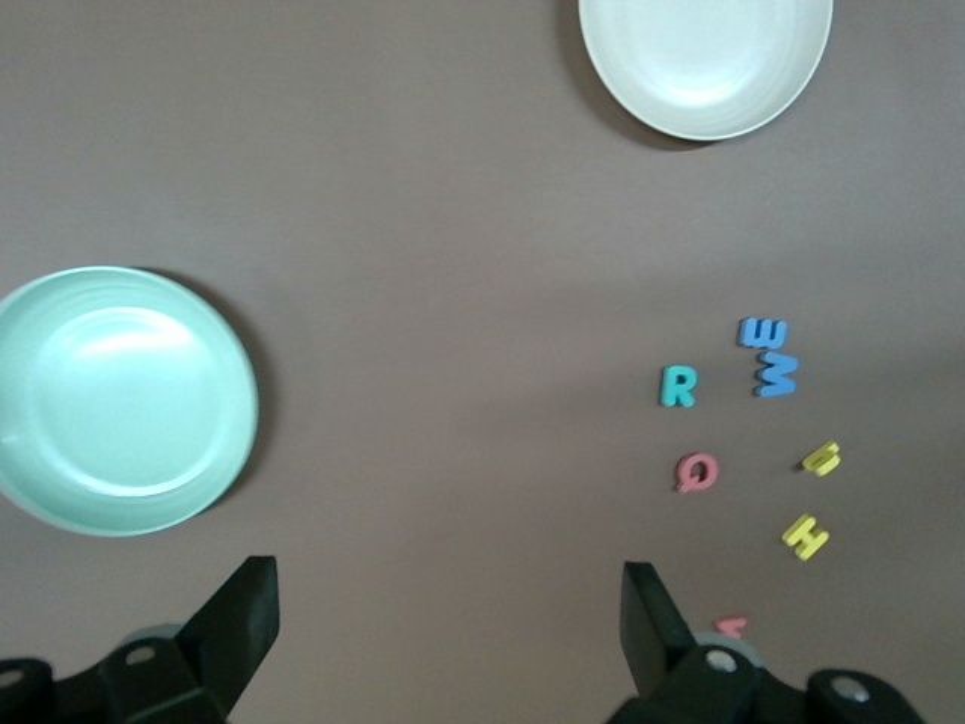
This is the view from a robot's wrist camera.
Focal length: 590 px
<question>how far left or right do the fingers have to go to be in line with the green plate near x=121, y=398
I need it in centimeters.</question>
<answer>Left: 26.7 centimeters.</answer>
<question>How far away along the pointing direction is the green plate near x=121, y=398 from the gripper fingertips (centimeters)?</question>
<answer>About 27.6 centimeters.</answer>
